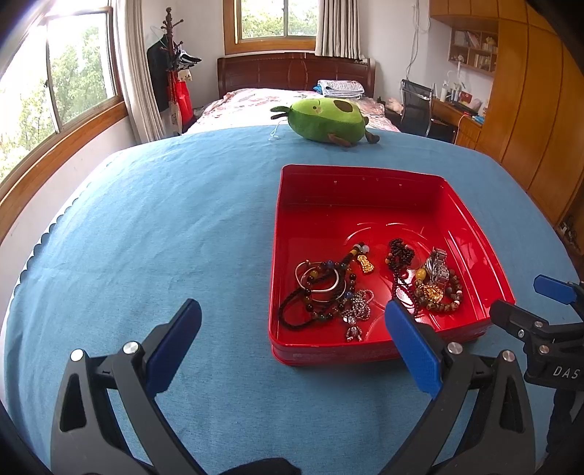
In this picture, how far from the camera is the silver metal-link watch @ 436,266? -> 228 mm
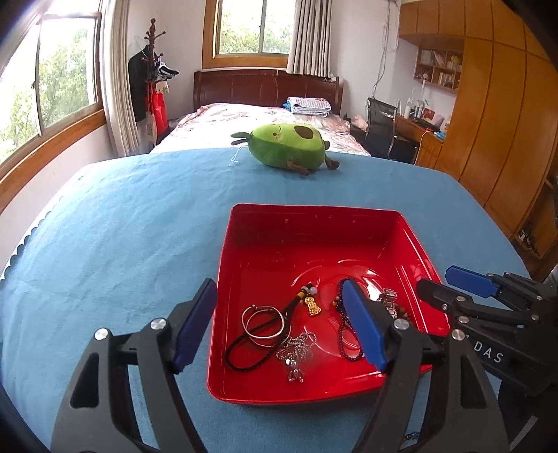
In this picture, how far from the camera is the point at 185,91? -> 2072 mm
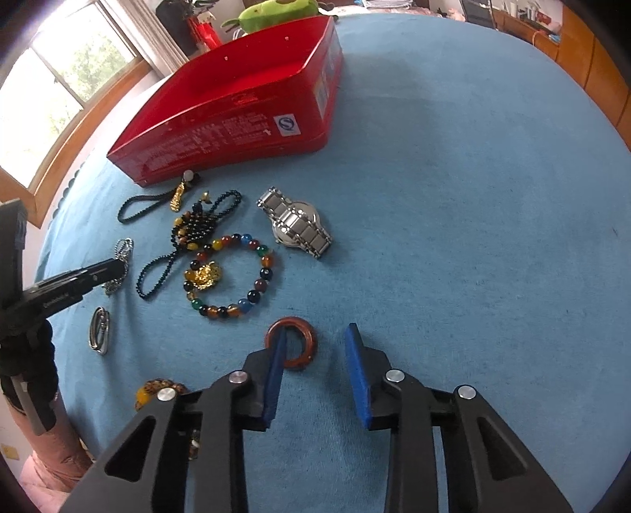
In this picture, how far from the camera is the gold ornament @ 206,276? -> 153 mm
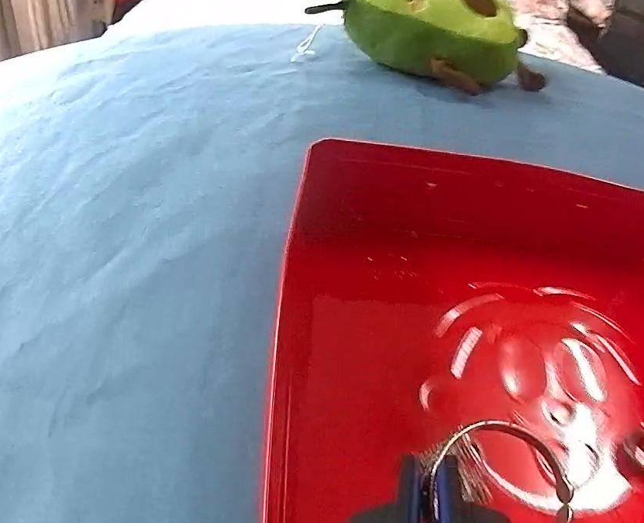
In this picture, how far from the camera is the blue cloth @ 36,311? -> 266 mm
